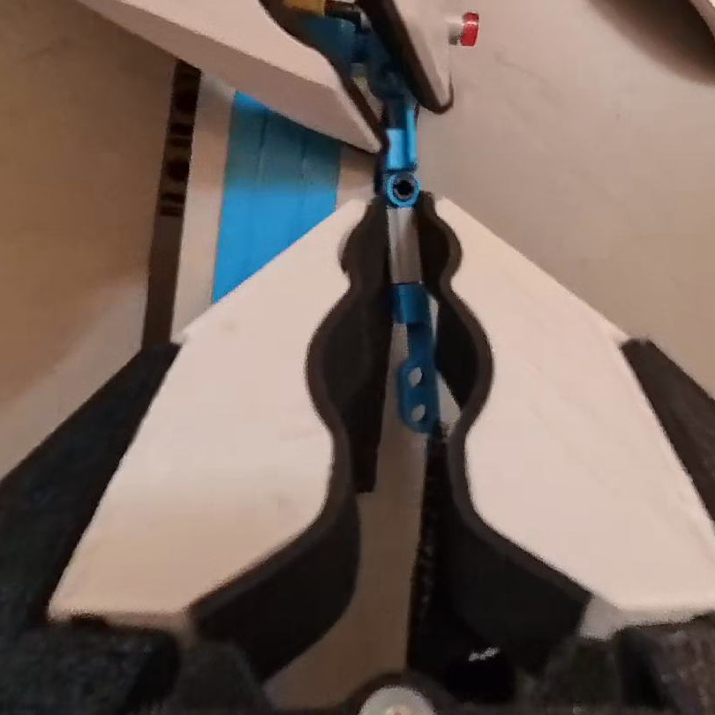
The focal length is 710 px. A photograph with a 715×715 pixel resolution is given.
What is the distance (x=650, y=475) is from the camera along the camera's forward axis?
0.076 metres

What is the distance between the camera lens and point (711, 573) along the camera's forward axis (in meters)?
0.067

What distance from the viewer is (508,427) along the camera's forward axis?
8.2 centimetres

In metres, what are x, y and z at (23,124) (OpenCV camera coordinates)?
(-0.091, -0.066, 0.195)

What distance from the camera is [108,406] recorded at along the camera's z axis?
8.8cm

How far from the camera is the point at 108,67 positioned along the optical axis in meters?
0.191

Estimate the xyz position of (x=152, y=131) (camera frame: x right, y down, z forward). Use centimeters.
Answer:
(-5.6, -6.4, 19.3)

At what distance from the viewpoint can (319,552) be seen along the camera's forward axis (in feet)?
0.238

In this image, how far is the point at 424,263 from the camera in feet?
0.424

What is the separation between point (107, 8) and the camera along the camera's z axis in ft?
0.340

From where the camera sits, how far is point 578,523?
0.072m
